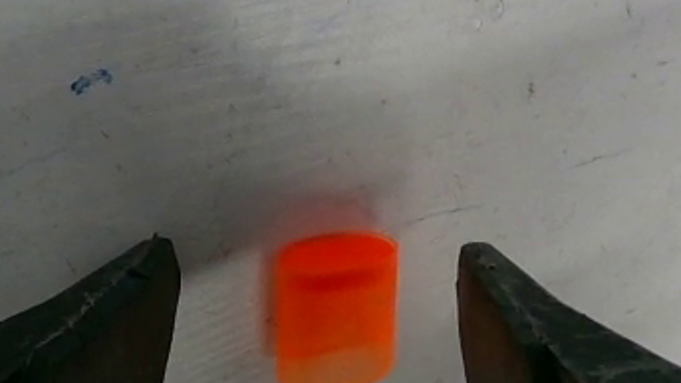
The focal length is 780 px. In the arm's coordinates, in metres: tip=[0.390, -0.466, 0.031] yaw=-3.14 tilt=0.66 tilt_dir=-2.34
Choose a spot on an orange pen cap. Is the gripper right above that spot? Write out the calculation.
Orange pen cap: pixel (336, 312)
Going straight down, the gripper lands at: (281, 225)
Error right in the image ≈ 0.006 m
Error up in the image ≈ -0.017 m
Image right, in the arm's axes = (cos(yaw), sin(yaw)) = (cos(-3.14), sin(-3.14)) = (-1.000, -0.002)
Image up, in the arm's axes = (-sin(yaw), cos(yaw)) = (0.002, -1.000)
Move = error right × image right + error up × image up = 0.006 × (-1.000, -0.002) + (-0.017) × (0.002, -1.000) = (-0.006, 0.017) m
Goal = tip + move = (0.390, -0.466) + (-0.006, 0.017) = (0.384, -0.449) m
Length of the move = √((-0.006)² + 0.017²) = 0.018 m
Lined up (within 0.02 m)? 0.018 < 0.02, so yes
